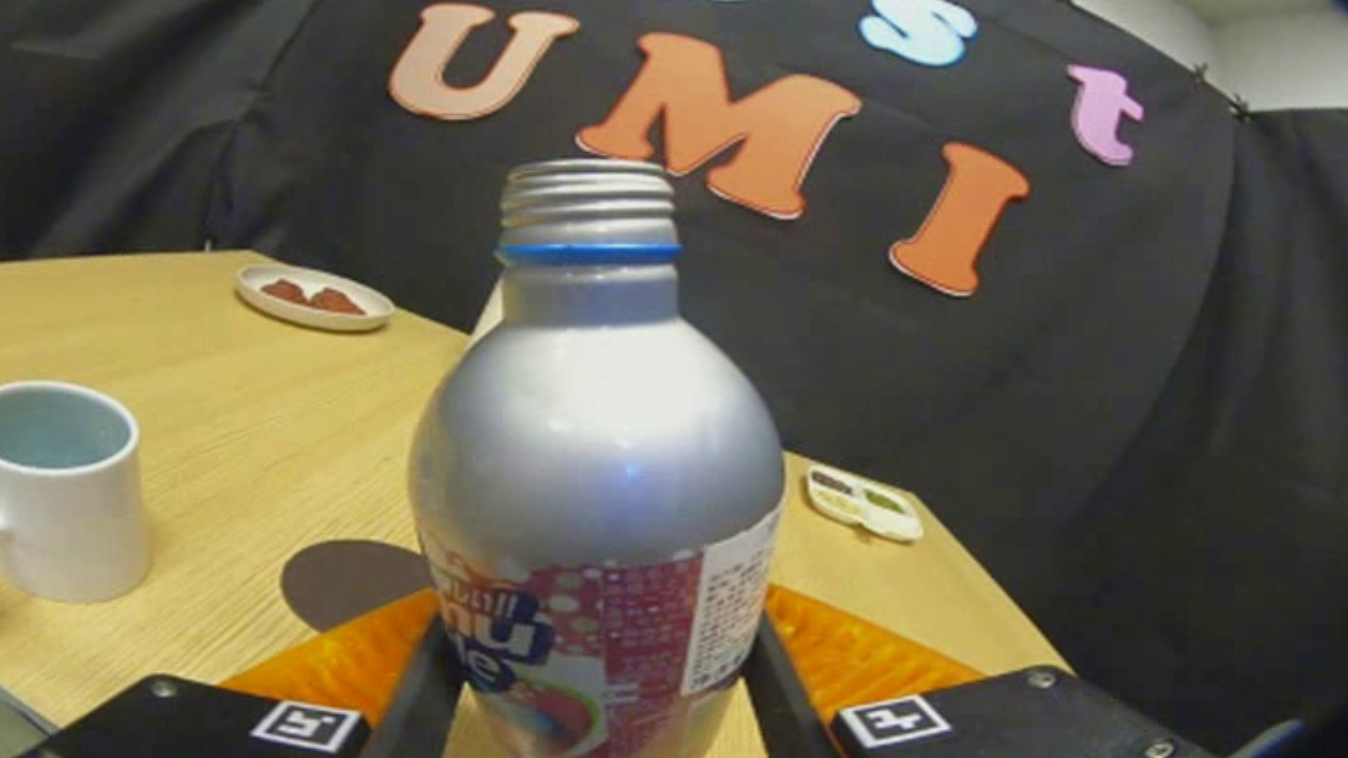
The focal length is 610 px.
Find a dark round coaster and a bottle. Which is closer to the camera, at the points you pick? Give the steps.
Dark round coaster: at (344, 580), depth ≈ 29.2 cm
Bottle: at (596, 467), depth ≈ 8.8 cm
Depths: 8.8 < 29.2
Answer: bottle
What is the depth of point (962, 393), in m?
0.812
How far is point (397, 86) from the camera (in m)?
0.982
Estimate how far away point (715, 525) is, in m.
0.091
